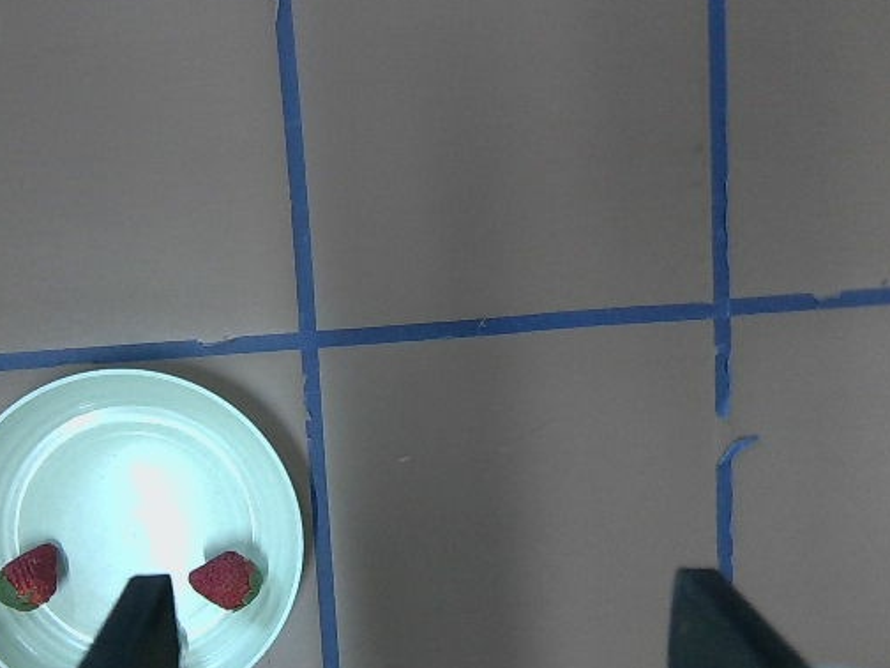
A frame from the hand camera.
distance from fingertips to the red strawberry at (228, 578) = 32 centimeters
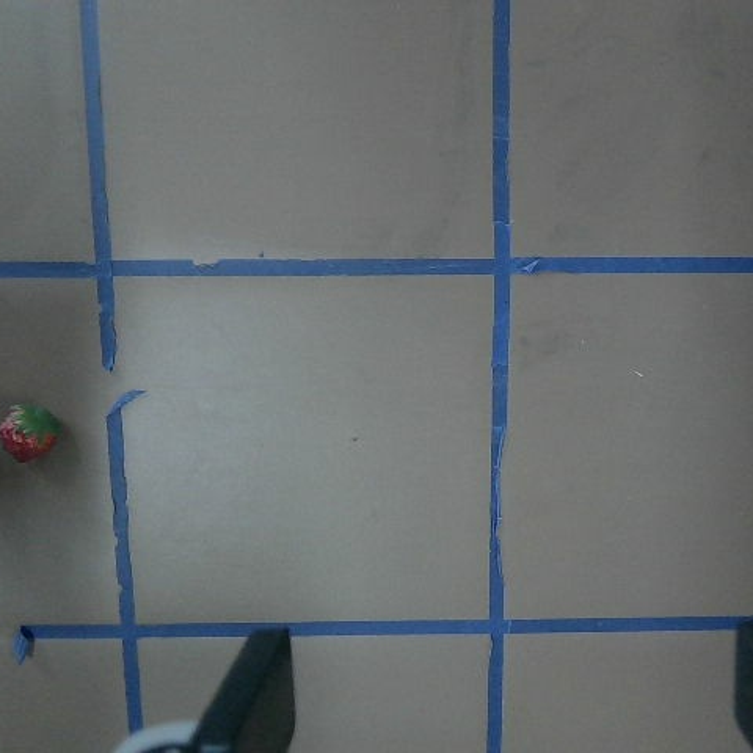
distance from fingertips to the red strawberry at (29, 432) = 38 centimeters
